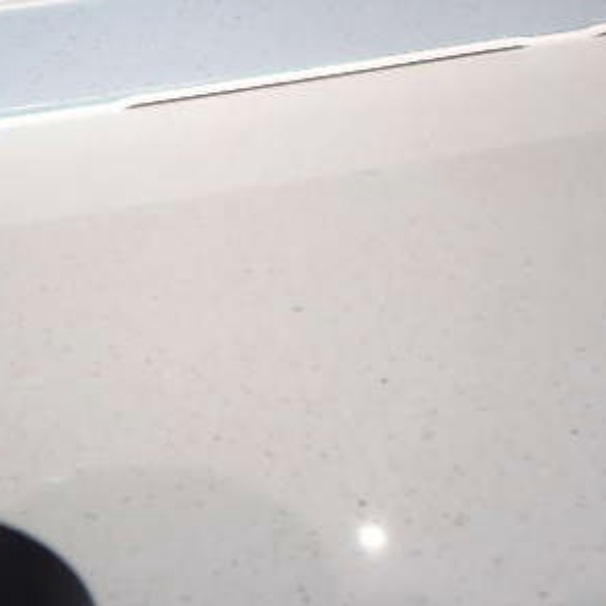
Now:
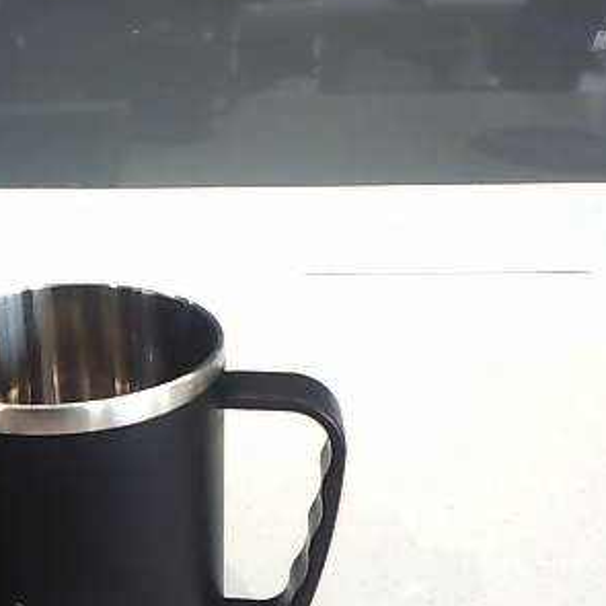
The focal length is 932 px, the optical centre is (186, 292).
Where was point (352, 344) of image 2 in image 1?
[208, 211]
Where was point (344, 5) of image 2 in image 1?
out of view
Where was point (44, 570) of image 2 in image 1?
out of view
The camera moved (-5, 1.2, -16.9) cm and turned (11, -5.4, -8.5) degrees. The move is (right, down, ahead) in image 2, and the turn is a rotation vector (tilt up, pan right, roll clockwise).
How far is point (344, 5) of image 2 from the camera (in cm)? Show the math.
Match in image 1: out of view, so can't triangulate
Depth: about 58.1 cm
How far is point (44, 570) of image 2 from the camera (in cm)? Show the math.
Match in image 1: out of view, so can't triangulate
Depth: about 21.6 cm
